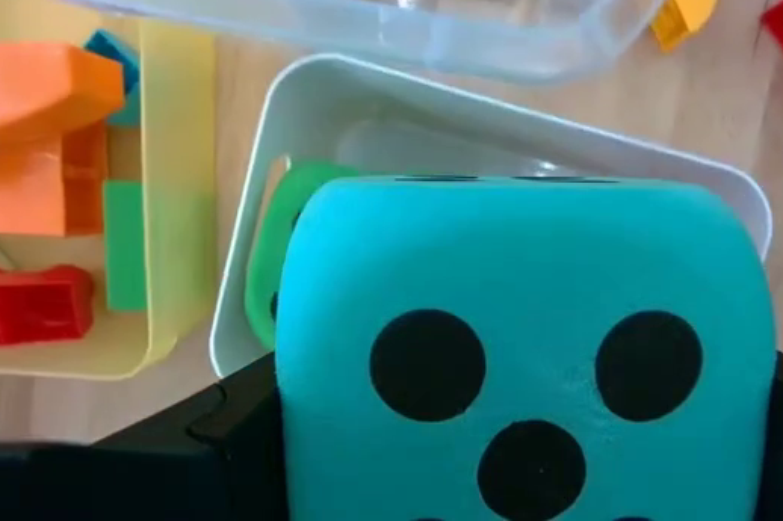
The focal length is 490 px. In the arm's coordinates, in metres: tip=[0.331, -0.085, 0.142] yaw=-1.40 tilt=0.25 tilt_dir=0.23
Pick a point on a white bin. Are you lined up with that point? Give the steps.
White bin: at (501, 117)
Spot straight below the gripper: (504, 338)
Error right in the picture ≈ 0.005 m
Error up in the picture ≈ 0.065 m
Picture right, in the arm's axes = (cos(yaw), sin(yaw)) = (cos(-1.40), sin(-1.40)) = (0.170, -0.985)
Picture up, in the arm's axes = (-sin(yaw), cos(yaw)) = (0.985, 0.170)
Move = error right × picture right + error up × picture up = 0.005 × (0.170, -0.985) + 0.065 × (0.985, 0.170) = (0.065, 0.006) m
Target = tip + move = (0.331, -0.085) + (0.065, 0.006) = (0.396, -0.079) m
Distance to move = √(0.065² + 0.006²) = 0.065 m
Lined up (within 0.02 m)? 0.065 ≥ 0.02, so no
